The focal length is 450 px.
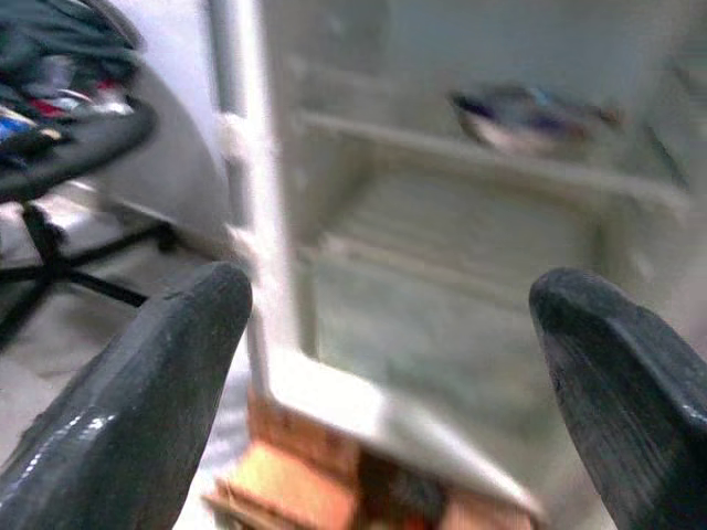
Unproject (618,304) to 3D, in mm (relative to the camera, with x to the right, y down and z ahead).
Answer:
(46, 8, 76)

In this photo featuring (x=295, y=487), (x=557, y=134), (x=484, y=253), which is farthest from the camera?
(x=295, y=487)

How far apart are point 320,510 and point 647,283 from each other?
575 millimetres

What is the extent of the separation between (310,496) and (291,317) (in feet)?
1.035

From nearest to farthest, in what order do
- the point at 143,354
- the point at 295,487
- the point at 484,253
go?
the point at 143,354, the point at 484,253, the point at 295,487

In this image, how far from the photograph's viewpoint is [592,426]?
78 millimetres

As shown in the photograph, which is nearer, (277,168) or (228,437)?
(277,168)

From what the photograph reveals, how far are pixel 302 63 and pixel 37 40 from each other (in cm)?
65.2

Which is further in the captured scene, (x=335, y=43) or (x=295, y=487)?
(x=295, y=487)

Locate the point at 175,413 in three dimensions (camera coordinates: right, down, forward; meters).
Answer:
(-0.027, 0.023, 0.068)

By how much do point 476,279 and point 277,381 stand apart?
33.0 centimetres

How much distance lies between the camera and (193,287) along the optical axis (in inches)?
3.17

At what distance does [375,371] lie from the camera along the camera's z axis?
66.3cm

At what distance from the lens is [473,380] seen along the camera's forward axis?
0.585m

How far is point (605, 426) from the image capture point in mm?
74

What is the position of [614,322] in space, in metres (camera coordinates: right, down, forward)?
(0.043, 0.010, 0.072)

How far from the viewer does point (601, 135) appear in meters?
0.377

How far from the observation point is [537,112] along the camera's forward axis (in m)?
0.408

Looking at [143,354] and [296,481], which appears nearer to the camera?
[143,354]

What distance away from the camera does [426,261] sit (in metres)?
0.527

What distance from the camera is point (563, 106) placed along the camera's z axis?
1.386 ft

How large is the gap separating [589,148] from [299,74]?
0.285 meters

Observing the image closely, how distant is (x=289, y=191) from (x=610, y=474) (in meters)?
0.468
